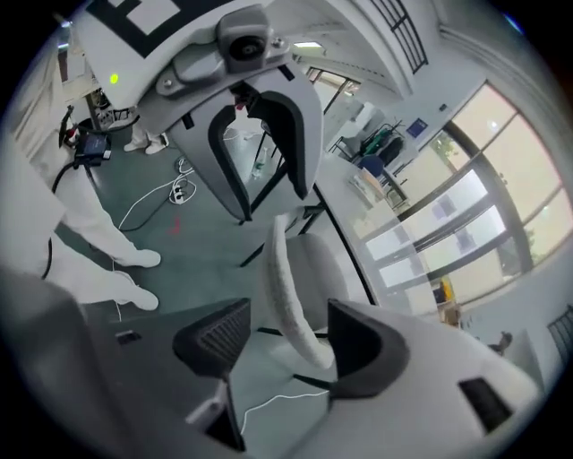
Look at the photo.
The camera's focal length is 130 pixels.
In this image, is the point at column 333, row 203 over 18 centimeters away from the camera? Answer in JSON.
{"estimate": true}
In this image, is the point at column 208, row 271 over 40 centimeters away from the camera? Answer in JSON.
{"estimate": true}
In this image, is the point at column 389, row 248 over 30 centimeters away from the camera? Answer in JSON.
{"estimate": true}
